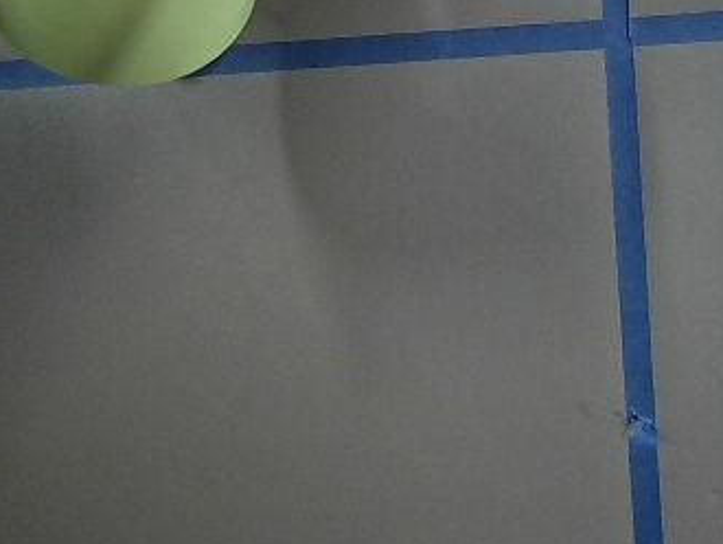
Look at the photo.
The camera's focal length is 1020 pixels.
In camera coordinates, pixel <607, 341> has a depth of 34.2 cm.
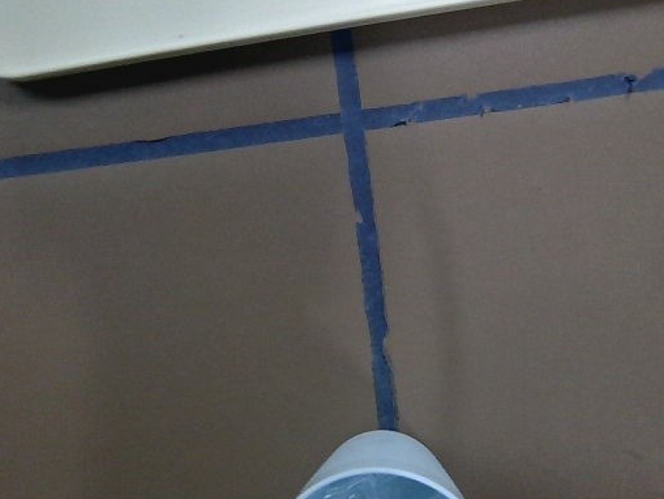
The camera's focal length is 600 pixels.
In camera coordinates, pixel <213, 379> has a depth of 28.3 cm.
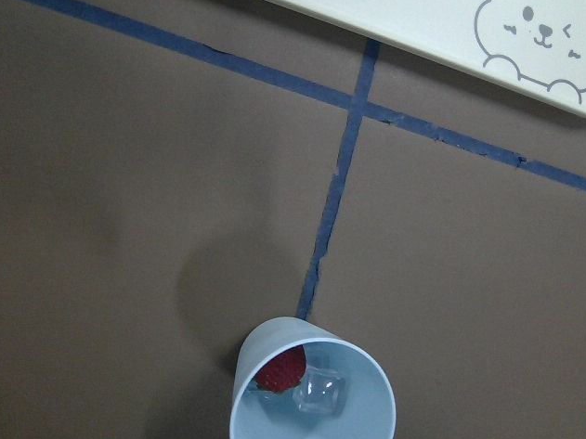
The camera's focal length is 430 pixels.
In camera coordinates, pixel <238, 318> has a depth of 26.9 cm.
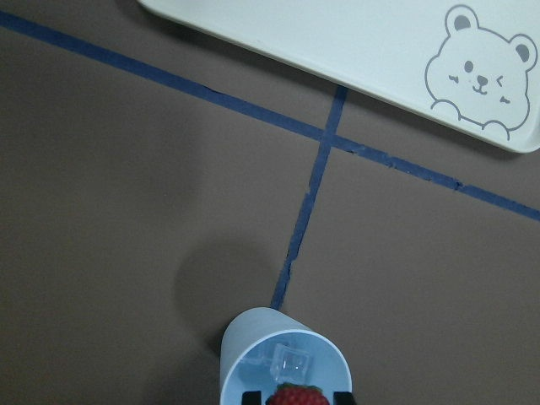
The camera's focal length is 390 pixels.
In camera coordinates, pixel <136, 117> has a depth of 27.7 cm.
